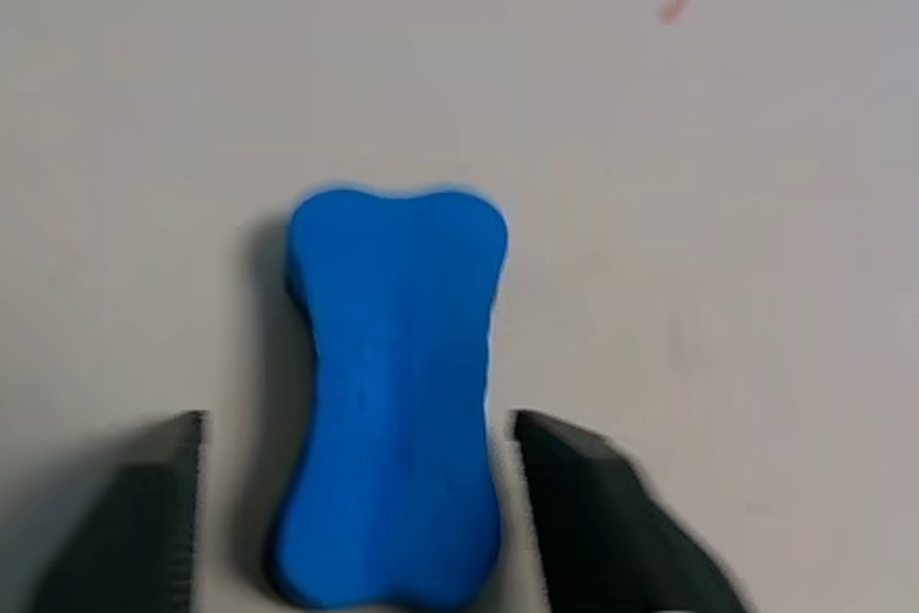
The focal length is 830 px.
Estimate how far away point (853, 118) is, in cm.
18.2
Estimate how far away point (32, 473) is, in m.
0.145
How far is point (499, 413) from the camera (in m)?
0.159
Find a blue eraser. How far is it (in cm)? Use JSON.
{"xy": [392, 404], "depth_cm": 14.3}
